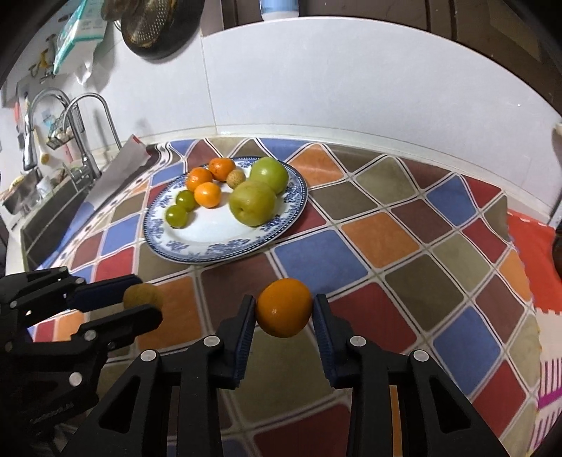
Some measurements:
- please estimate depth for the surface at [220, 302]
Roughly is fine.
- It's roughly 18cm from the lens.
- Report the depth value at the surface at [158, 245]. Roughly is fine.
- I'd say 21cm.
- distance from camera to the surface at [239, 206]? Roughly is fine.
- It's roughly 21cm from the lens.
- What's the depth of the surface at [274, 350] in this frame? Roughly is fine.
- About 15cm from the camera.
